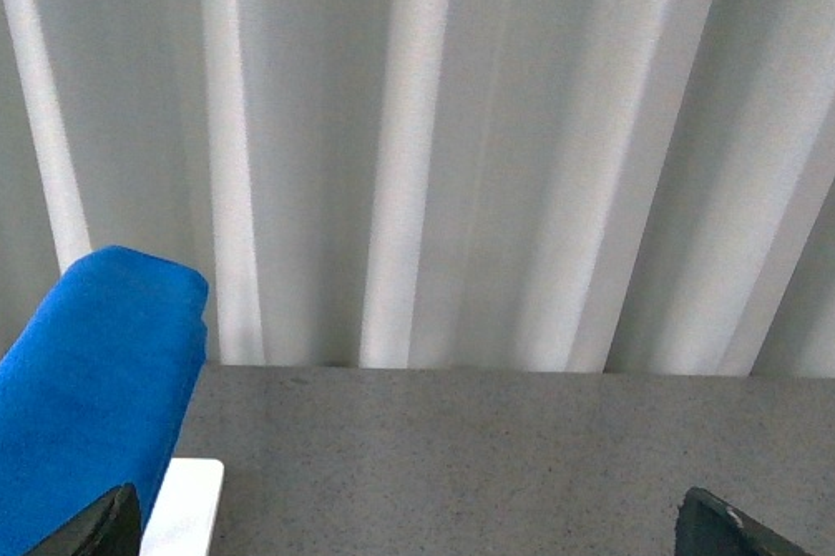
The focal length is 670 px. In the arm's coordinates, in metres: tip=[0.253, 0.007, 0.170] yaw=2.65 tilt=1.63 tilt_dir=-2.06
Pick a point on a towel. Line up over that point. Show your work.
Towel: pixel (29, 467)
Going straight down, the gripper lands: below the picture
Error right in the picture ~ -0.129 m
Error up in the picture ~ 0.137 m
Picture right, in the arm's axes = (cos(yaw), sin(yaw)) = (cos(2.65), sin(2.65)) = (-0.882, 0.472)
Picture up, in the arm's axes = (-sin(yaw), cos(yaw)) = (-0.472, -0.882)
Move = error right * picture right + error up * picture up = -0.129 * (-0.882, 0.472) + 0.137 * (-0.472, -0.882) = (0.049, -0.182) m
Target = tip + move = (0.253, 0.007) + (0.049, -0.182) = (0.302, -0.175) m
Length of the move = sqrt(0.049**2 + (-0.182)**2) = 0.188 m
Lined up before the move (within 0.02 m)? 0.188 >= 0.02, so no
